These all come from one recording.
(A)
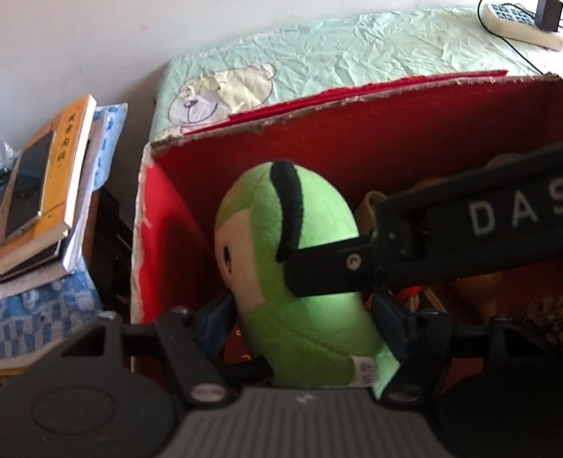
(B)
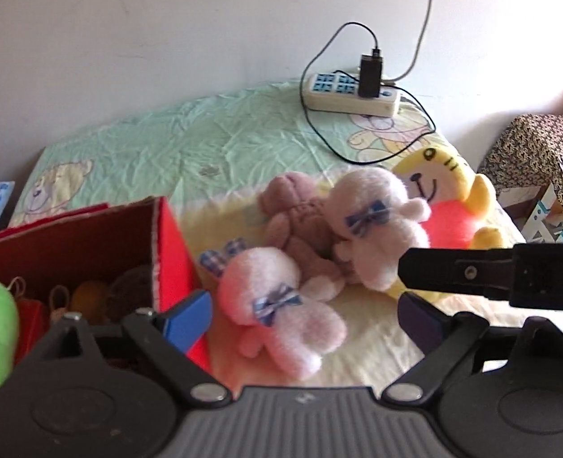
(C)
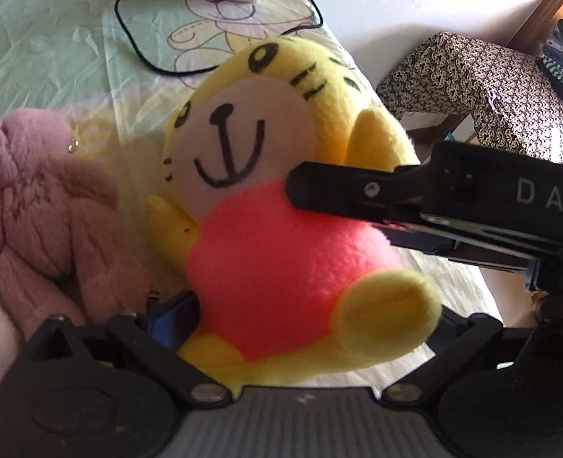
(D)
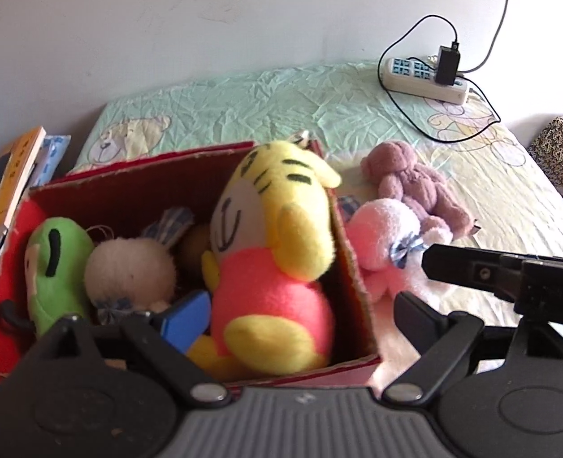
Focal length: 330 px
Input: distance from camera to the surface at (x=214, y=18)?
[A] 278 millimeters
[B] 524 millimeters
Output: B
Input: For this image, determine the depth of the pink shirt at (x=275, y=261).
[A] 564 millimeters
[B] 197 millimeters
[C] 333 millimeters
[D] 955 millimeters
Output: B
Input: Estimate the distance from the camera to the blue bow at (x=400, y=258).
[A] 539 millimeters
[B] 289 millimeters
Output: B
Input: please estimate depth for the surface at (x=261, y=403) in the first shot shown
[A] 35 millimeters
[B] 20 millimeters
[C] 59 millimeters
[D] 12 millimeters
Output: C
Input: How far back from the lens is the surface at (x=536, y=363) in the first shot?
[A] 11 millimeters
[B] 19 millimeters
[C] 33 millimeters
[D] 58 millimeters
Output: D
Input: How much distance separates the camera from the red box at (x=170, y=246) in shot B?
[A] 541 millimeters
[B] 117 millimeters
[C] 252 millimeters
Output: C
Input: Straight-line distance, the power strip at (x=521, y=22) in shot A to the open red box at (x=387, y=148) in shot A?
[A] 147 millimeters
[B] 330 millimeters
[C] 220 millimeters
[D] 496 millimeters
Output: D
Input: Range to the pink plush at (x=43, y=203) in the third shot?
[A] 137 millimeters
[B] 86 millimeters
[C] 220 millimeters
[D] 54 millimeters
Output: A
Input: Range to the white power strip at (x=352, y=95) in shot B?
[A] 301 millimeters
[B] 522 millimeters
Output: B
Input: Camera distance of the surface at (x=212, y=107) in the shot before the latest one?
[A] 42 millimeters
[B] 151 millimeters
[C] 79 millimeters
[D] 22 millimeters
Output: B
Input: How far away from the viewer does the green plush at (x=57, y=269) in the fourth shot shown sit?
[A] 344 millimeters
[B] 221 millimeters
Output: B
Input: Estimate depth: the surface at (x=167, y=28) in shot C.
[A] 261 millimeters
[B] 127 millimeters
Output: A
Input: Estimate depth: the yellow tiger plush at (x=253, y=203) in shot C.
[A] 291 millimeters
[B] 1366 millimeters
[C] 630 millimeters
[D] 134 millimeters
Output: D
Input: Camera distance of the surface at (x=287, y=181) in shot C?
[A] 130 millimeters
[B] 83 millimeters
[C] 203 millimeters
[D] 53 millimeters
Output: A
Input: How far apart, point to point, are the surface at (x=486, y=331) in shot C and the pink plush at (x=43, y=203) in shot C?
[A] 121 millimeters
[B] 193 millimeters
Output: B
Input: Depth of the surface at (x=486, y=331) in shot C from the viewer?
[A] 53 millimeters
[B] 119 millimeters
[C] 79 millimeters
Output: C
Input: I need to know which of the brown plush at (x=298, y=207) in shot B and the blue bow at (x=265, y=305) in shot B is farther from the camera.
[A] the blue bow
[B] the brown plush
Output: B
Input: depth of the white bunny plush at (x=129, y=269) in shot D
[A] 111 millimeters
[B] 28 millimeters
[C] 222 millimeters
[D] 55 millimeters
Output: C
